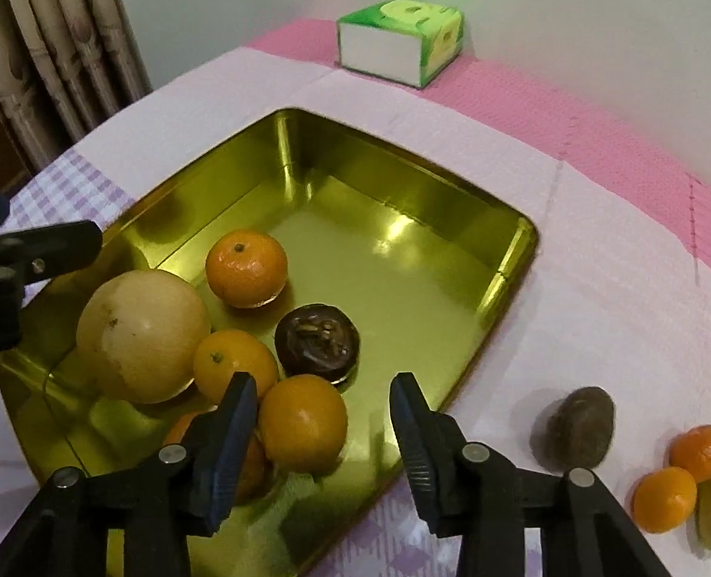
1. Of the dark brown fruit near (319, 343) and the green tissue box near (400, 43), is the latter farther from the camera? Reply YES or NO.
YES
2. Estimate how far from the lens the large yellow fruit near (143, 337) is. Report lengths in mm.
134 millimeters
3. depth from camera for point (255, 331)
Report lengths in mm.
184 millimeters
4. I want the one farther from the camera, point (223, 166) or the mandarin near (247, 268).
point (223, 166)
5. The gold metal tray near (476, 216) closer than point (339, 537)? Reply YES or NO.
NO
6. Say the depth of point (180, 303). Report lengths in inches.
5.9 inches
